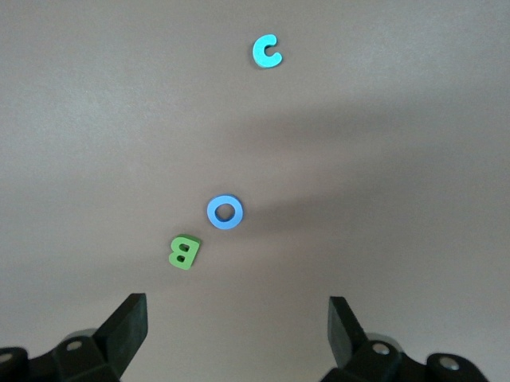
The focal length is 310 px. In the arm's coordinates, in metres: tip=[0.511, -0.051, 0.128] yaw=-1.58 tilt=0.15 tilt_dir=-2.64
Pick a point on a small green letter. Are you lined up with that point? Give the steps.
Small green letter: pixel (185, 246)
Going straight down, the gripper lands at: (236, 229)
Gap right in the image ≈ -0.050 m
Gap up in the image ≈ -0.015 m
Image right, in the arm's axes = (cos(yaw), sin(yaw)) = (cos(-1.58), sin(-1.58)) = (-0.009, -1.000)
Image up, in the arm's axes = (-sin(yaw), cos(yaw)) = (1.000, -0.009)
Move = gap right × image right + gap up × image up = -0.050 × (-0.009, -1.000) + (-0.015) × (1.000, -0.009) = (-0.015, 0.050) m
New position = tip + move = (0.511, -0.051) + (-0.015, 0.050) = (0.496, -0.001) m
Distance to move = √((-0.015)² + 0.050²) = 0.052 m
Lined up (within 0.02 m)? 0.052 ≥ 0.02, so no
